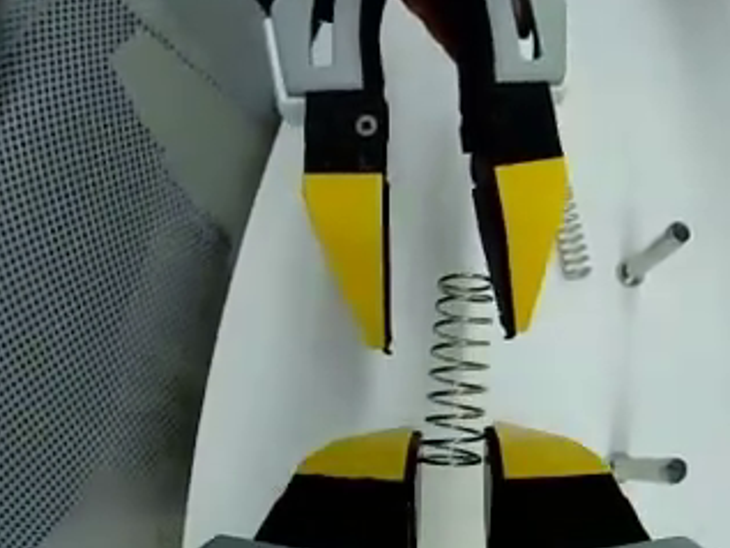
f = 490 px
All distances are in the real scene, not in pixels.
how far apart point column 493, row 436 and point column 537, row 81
I'd say 0.092 meters.
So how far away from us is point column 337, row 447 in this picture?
It's roughly 0.106 meters from the lens.
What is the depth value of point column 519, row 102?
The camera is 0.117 meters from point column 519, row 102.
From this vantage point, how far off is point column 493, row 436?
Close to 0.109 meters.
